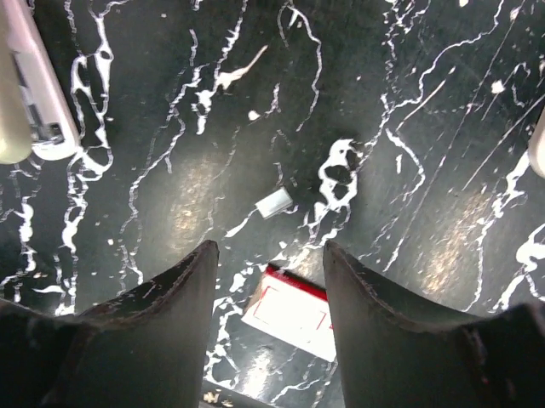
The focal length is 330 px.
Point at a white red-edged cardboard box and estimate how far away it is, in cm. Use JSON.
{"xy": [288, 308], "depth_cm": 21.7}
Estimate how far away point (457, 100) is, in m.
0.18
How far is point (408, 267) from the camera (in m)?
0.21
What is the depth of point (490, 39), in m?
0.18
